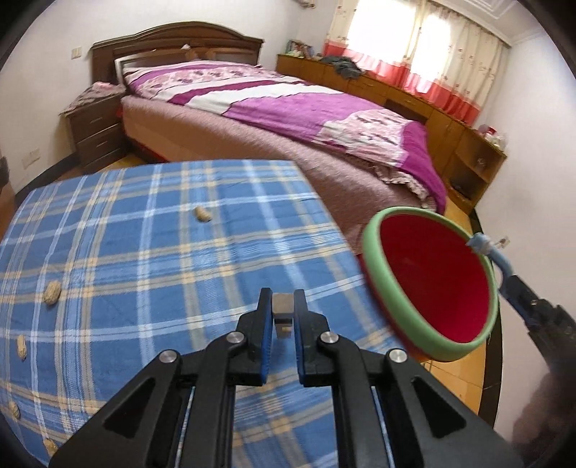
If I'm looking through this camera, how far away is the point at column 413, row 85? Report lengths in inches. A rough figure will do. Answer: 82 inches.
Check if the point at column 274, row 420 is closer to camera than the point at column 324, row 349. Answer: No.
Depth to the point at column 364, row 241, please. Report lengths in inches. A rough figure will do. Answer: 10 inches.
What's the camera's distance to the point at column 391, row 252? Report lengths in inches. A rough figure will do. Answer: 14 inches.
